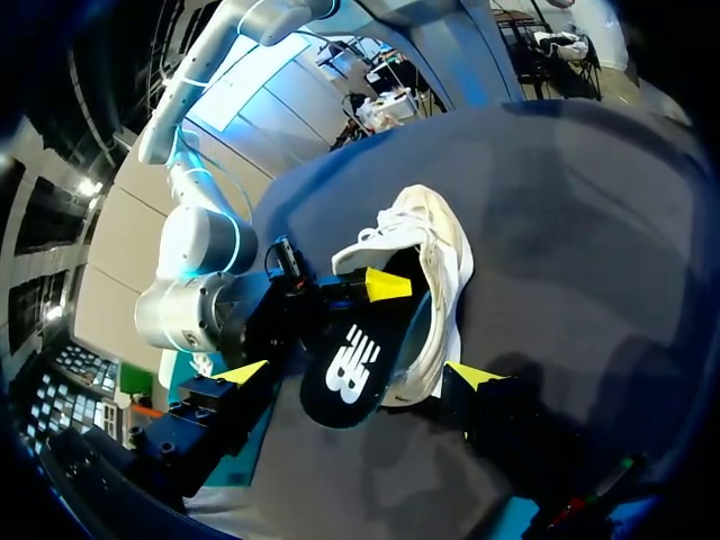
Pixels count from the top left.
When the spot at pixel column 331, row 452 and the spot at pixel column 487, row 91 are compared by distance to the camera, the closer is the spot at pixel column 331, row 452.
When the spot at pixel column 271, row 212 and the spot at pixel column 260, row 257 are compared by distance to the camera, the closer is the spot at pixel column 260, row 257.
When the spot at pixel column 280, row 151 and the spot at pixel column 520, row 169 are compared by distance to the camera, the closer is the spot at pixel column 520, row 169.
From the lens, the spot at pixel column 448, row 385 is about 9 cm away.
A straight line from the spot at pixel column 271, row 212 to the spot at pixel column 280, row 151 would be 164 cm long.
